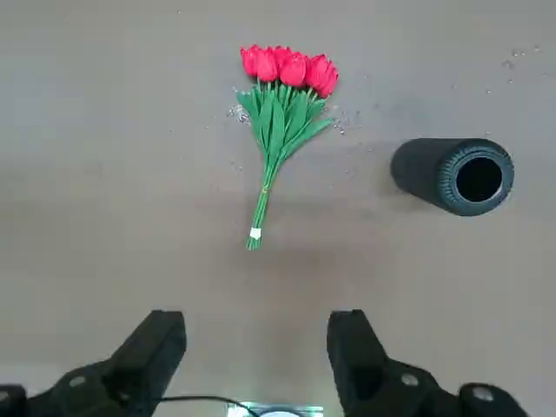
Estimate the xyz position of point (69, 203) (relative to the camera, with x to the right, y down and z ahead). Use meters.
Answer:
(-0.385, -0.015, 0.607)

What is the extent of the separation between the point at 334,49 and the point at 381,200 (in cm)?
26.6

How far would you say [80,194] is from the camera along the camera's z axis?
23.72 inches

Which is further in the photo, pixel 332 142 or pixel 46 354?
pixel 46 354

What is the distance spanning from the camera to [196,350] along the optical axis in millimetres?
670

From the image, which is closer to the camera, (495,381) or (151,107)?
(151,107)

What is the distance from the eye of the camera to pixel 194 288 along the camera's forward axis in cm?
64.0

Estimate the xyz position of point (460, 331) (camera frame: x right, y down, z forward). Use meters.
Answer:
(0.352, 0.234, 0.652)

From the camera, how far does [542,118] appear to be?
1.844 feet

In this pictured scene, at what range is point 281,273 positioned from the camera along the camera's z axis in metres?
0.63

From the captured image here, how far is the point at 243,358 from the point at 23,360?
45.2 cm

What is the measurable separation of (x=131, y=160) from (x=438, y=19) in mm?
559

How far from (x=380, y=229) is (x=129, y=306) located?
0.50 m

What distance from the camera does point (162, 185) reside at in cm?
59.6

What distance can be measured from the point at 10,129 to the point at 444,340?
88.9cm

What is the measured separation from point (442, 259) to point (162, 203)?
522 millimetres

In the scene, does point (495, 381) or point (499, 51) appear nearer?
point (499, 51)

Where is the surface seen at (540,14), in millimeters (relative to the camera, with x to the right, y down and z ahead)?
(409, -312, 527)

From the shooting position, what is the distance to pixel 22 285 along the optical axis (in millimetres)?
644

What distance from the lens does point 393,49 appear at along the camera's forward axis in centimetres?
54.1

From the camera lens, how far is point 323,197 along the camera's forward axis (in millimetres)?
596
